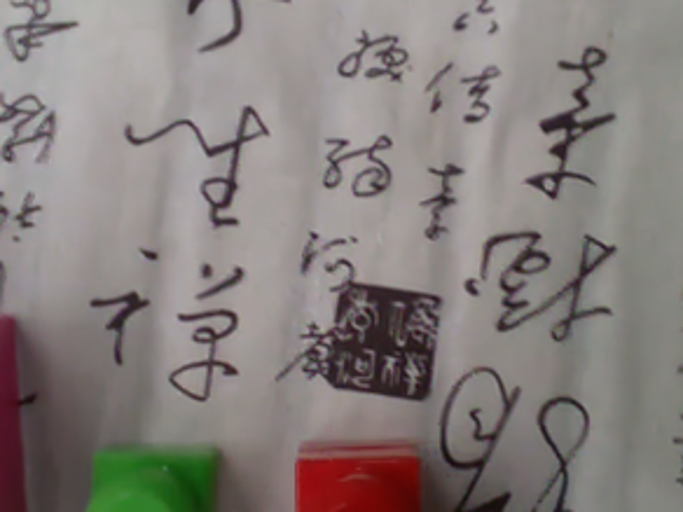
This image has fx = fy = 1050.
Along the camera's viewing axis, pixel (249, 436) is 0.297 metres out.
Pixel (473, 253) sits 0.301 metres from the camera.
The distance from pixel (473, 253) to pixel (136, 190) is 0.097 metres.
